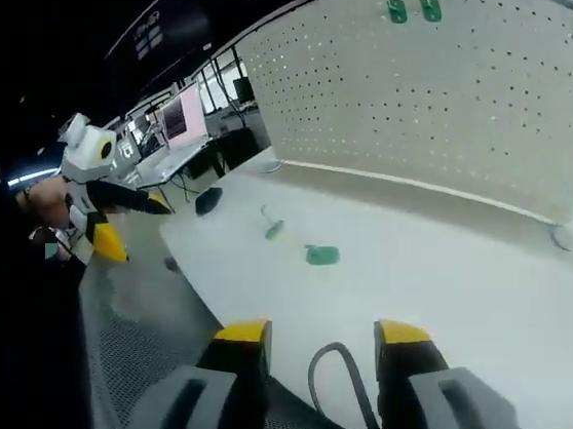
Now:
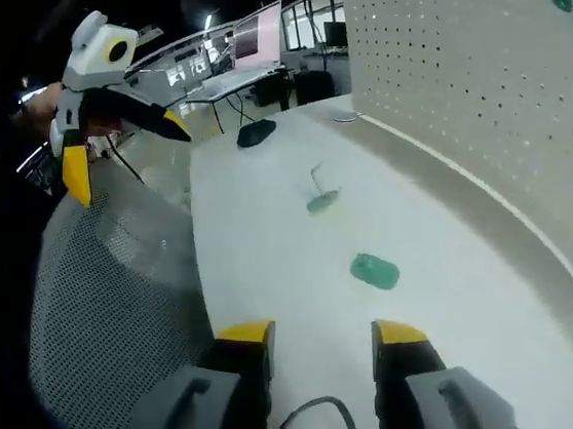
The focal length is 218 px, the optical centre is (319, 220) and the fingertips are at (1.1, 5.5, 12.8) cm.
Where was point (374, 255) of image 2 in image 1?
[320, 247]
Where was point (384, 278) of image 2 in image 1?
[330, 257]
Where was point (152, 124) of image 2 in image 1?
[139, 205]
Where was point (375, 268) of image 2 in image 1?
[321, 252]
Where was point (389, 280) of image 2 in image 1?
[334, 257]
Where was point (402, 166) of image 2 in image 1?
[329, 189]
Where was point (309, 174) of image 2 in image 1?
[260, 213]
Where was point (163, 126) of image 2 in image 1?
[149, 205]
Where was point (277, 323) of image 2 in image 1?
[273, 323]
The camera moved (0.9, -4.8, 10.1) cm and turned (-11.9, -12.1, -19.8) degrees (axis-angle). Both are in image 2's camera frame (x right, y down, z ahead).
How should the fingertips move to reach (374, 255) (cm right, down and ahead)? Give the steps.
Match in image 1: (320, 247)
Lens distortion: small
Without the rotation = (320, 247) rotated by (11.9, 12.1, 19.8) degrees = (364, 209)
Disparity in y = 209 - 255 = -46 px
Pixels from centre = 209 - 220 = -11 px
Depth = (focal length * move down - pixels from centre * move ahead) / disparity = (218 * (-4.8) - (-11) * 10.1) / (-46) = (-1046.4 - (-111.1)) / (-46) = -935.3 / (-46) = 20.3 cm
Right of the camera: about 5.3 cm
Down from the camera: about 3.4 cm
From the fingertips = (right, down, depth) - fingertips = (5.3, 3.4, 20.3) - (1.1, 5.5, 12.8) = (4.2, -2.1, 7.5) cm
Between the fingers? no
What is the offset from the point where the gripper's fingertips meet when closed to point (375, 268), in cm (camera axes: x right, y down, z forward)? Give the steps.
Match in image 1: (321, 252)
Lens distortion: small
Without the rotation = (321, 252) rotated by (11.9, 12.1, 19.8) degrees = (363, 214)
Disparity in y = 214 - 268 = -54 px
Pixels from centre = 214 - 220 = -6 px
Depth = (focal length * move down - pixels from centre * move ahead) / disparity = (218 * (-4.8) - (-6) * 10.1) / (-54) = (-1046.4 - (-60.6)) / (-54) = -985.8 / (-54) = 18.3 cm
Right of the camera: about 4.9 cm
Down from the camera: about 4.2 cm
From the fingertips = (right, down, depth) - fingertips = (4.9, 4.2, 18.3) - (1.1, 5.5, 12.8) = (3.8, -1.3, 5.5) cm
Between the fingers? no
